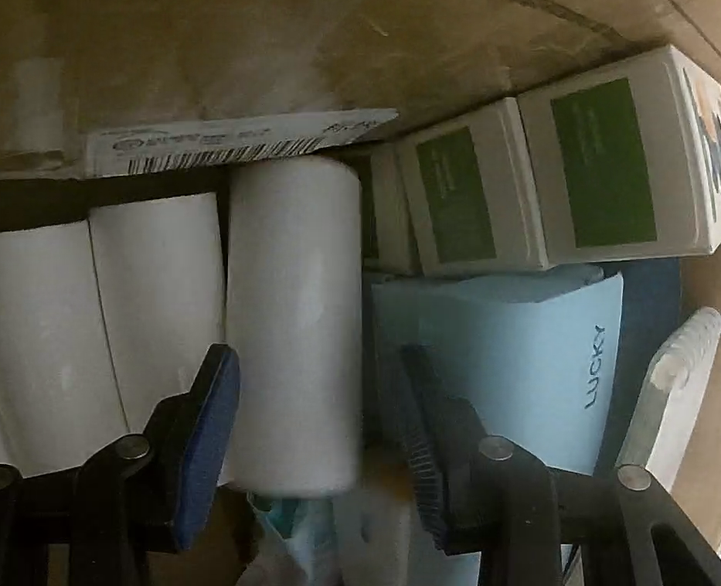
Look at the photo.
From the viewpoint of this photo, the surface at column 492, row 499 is 7.6 cm away.
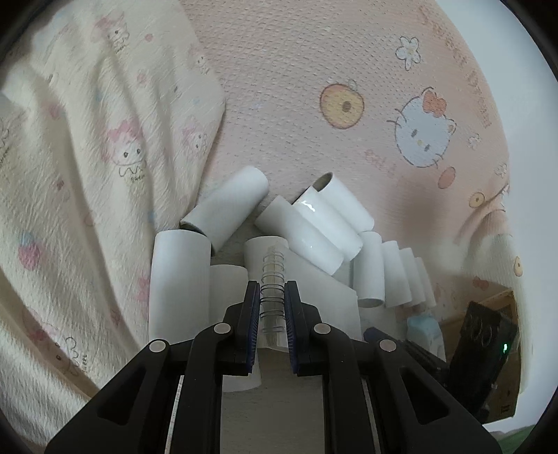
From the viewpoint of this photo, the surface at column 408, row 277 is 28.3 cm away.
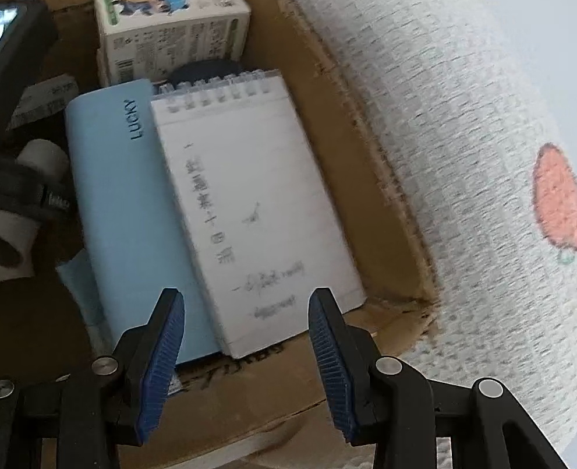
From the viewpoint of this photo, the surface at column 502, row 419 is 6.0 cm away.
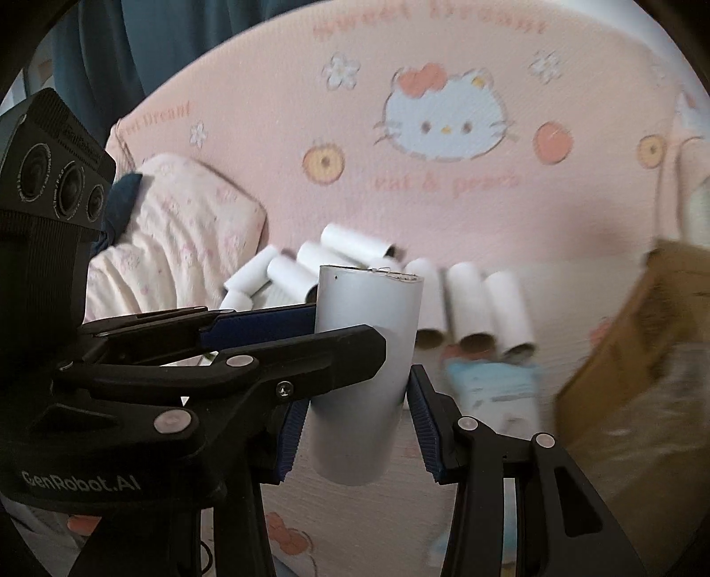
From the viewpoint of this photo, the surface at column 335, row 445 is 10.9 cm away.
